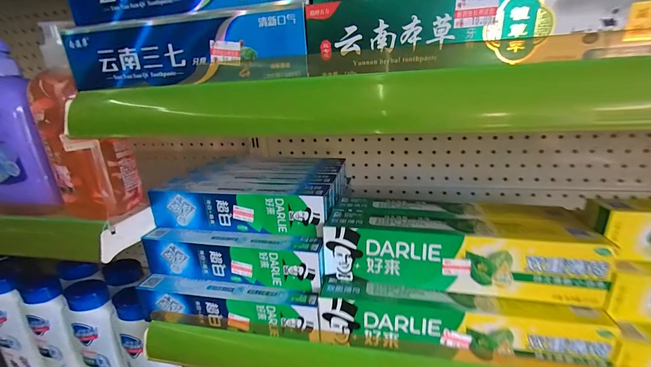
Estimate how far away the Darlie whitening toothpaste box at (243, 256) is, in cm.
31.0
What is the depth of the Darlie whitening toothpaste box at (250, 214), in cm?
31.9
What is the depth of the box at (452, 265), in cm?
27.6
